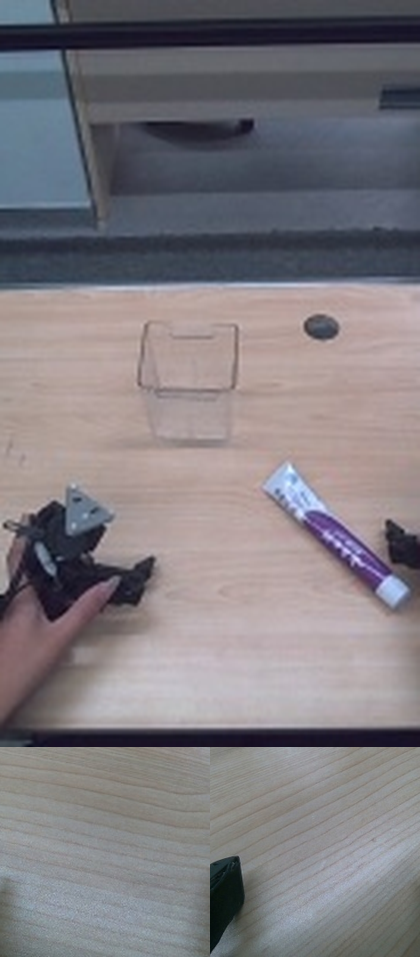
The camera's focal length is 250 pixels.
What depth would a depth sensor at the camera report for point column 135, row 782?
Somewhere near 12.4 cm.
What depth would a depth sensor at the camera report for point column 194, row 841?
Somewhere near 11.4 cm.
What depth would a depth sensor at the camera report for point column 62, row 834?
Somewhere near 11.1 cm.
What depth would a depth sensor at the camera report for point column 160, row 840?
Somewhere near 11.3 cm.
What depth would a depth sensor at the camera report for point column 184, row 887?
Somewhere near 10.6 cm.
